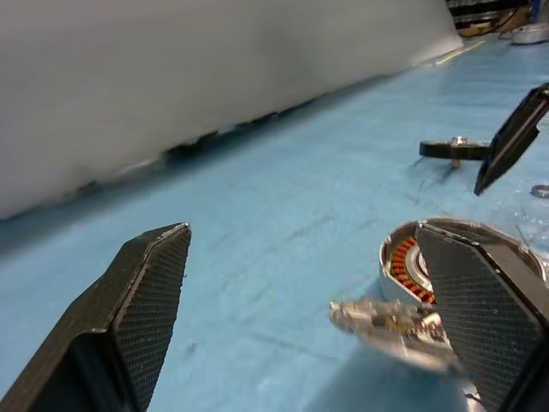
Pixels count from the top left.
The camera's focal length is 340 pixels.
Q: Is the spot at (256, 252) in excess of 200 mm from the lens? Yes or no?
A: Yes.
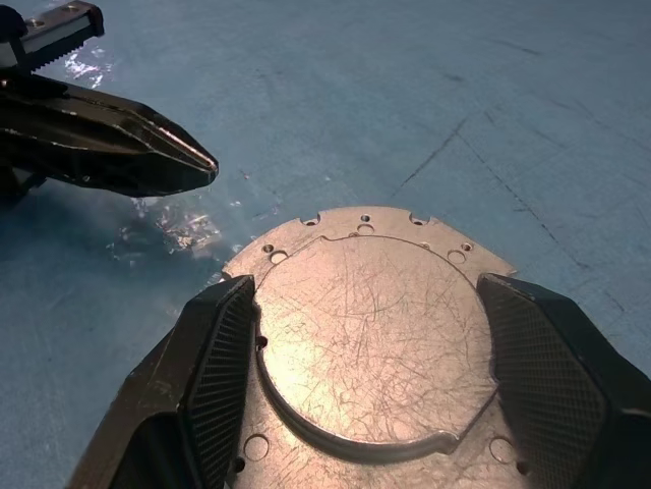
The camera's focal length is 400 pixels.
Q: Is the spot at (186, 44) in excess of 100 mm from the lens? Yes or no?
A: Yes.
